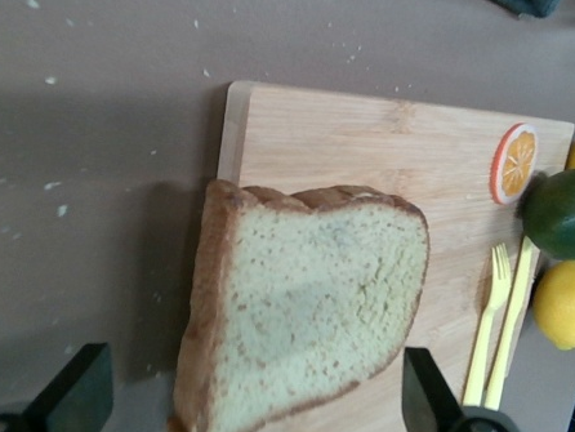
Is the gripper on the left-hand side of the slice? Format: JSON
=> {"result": true}
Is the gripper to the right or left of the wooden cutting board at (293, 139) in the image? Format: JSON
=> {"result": "left"}
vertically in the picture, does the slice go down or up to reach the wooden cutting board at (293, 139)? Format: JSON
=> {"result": "up"}
